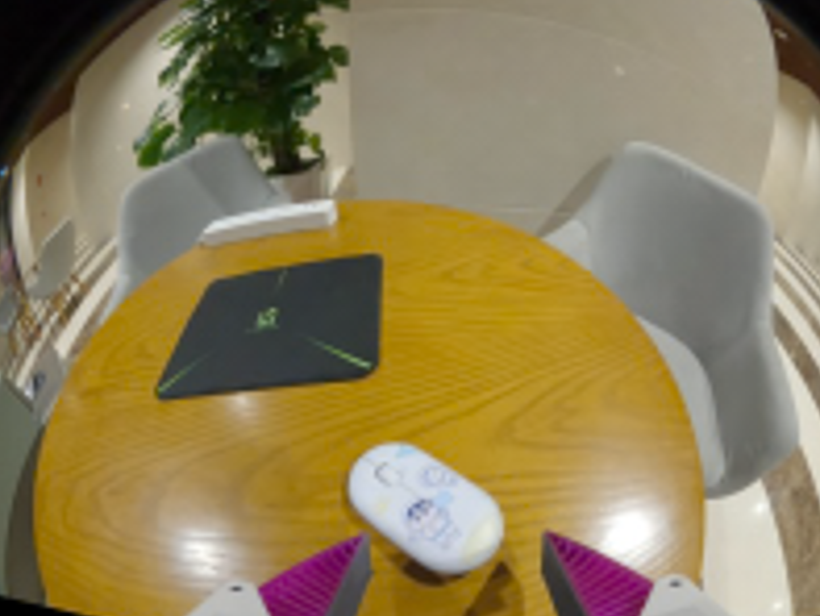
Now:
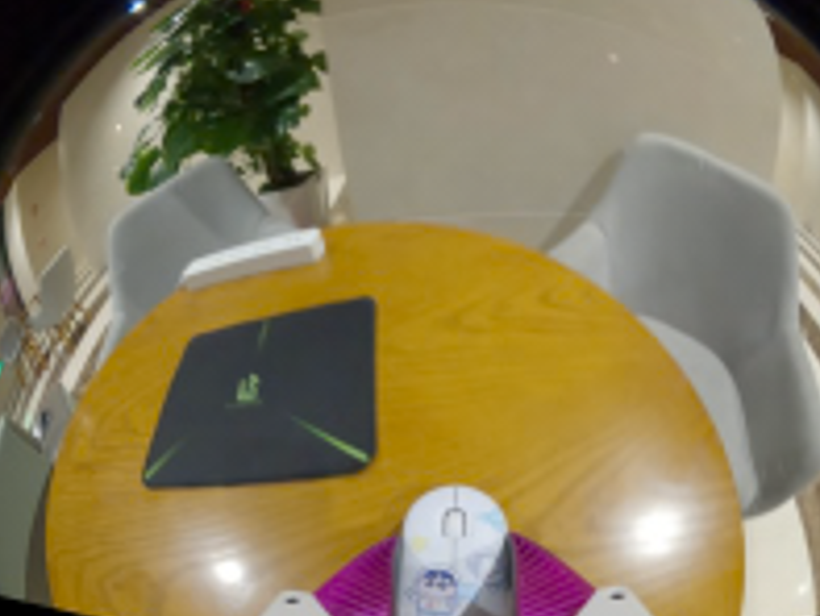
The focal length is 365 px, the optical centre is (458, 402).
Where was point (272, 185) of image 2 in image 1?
[277, 169]
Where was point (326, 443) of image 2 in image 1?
[335, 356]
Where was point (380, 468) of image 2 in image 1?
[381, 375]
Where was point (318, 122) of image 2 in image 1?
[324, 114]
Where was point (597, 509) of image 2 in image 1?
[563, 416]
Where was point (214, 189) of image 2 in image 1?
[226, 166]
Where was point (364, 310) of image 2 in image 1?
[372, 262]
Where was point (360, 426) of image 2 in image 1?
[366, 344]
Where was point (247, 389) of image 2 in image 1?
[265, 317]
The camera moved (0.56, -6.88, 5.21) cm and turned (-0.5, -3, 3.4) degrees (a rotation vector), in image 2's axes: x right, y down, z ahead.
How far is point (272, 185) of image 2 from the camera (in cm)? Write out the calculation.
Same point in image 1: (277, 169)
Lens distortion: too large to triangulate
Depth ≈ 135.7 cm
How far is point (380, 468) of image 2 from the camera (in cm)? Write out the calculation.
Same point in image 1: (381, 375)
Lens distortion: small
Without the rotation = (381, 375) rotated by (0.5, 3, -3.4) degrees = (399, 376)
Shift in y = 376 − 468 = -92 px
Pixels from centre = 376 − 402 = -26 px
Depth = (focal length × move down − pixels from centre × move ahead) / shift = (365 × (-6.88) − (-26) × 5.21) / (-92) = (-2511.2 − (-135.46)) / (-92) = -2375.74 / (-92) = 25.8 cm
